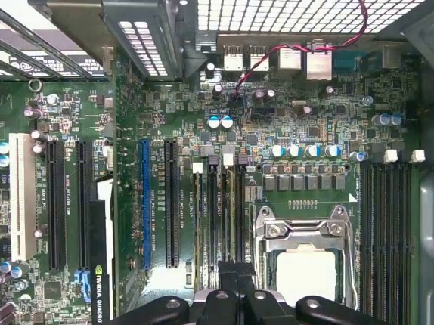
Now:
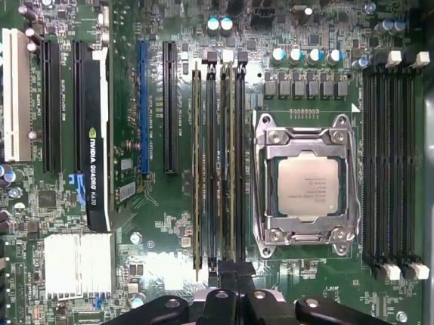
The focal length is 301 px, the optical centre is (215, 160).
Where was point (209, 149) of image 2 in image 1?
[210, 241]
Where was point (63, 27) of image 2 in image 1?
[67, 124]
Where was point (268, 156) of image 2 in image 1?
[268, 250]
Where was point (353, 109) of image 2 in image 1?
[350, 199]
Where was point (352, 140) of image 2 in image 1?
[349, 230]
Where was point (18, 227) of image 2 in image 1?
[24, 318]
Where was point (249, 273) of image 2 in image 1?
on the gripper
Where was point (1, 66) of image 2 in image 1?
[7, 166]
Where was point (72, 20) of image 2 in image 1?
[76, 116]
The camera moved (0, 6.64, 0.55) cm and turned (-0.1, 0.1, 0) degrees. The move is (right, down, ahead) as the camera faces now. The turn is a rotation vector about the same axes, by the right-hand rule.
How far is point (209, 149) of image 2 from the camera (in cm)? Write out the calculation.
In image 1: (210, 241)
Lens distortion: small
With the camera's turn undone = (210, 241) rotated by (0.1, -0.1, 0) degrees = (209, 240)
Parallax in y = 240 - 149 = 91 px
Pixels from centre = 240 - 160 = 80 px
Depth = (focal length * move down - pixels from centre * move ahead) / parallax = (301 * 6.64 - 80 * 0.55) / 91 = (1998.64 - 44) / 91 = 1954.64 / 91 = 21.5 cm
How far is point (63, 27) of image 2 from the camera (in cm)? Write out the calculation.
In image 1: (67, 124)
Lens distortion: small
With the camera's turn undone = (67, 124) rotated by (0.1, -0.1, 0) degrees = (66, 123)
Parallax in y = 123 - 27 = 96 px
Pixels from centre = 123 - 160 = -37 px
Depth = (focal length * move down - pixels from centre * move ahead) / parallax = (301 * 6.64 - (-37) * 0.55) / 96 = (1998.64 - (-20.35)) / 96 = 2018.99 / 96 = 21.0 cm
